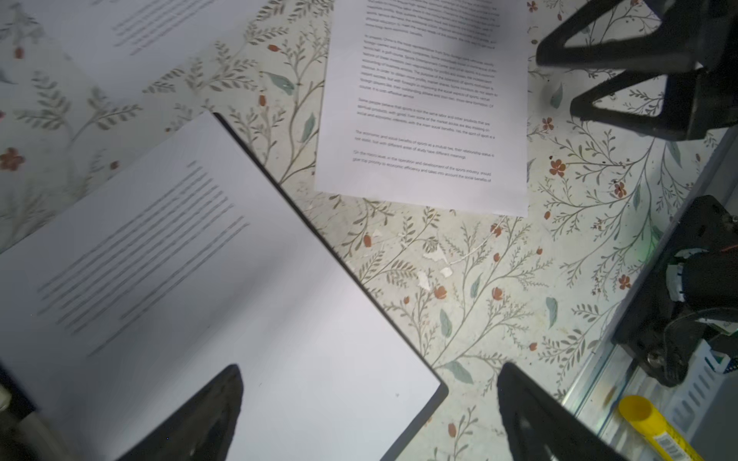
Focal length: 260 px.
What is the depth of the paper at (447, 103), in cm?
27.3
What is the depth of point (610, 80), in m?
0.22
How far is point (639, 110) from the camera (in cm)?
29.9
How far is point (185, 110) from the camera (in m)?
0.22
